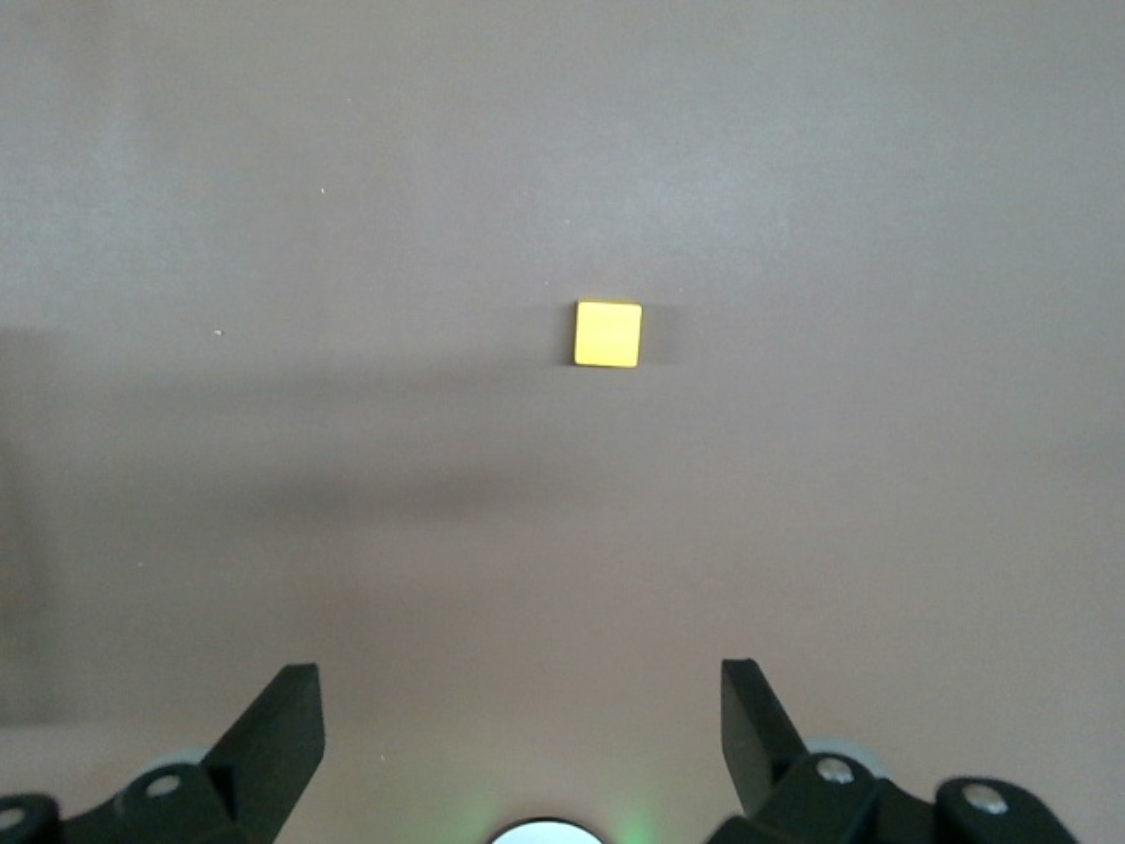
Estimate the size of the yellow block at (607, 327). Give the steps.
Actual size ≈ 5.1 cm
Edges: (606, 366), (609, 303)
Size in the image = √((609 - 606)² + (366 - 303)²) = 63 px
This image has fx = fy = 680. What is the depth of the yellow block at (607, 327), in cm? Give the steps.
Distance from the camera = focal length × actual size / size in the image = 680 × 5.1 / 63 = 55.0 cm
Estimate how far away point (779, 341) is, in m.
0.591
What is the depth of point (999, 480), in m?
0.619
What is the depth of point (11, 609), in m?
0.648
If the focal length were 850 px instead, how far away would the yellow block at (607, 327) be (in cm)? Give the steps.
Distance from the camera = focal length × actual size / size in the image = 850 × 5.1 / 63 = 68.8 cm
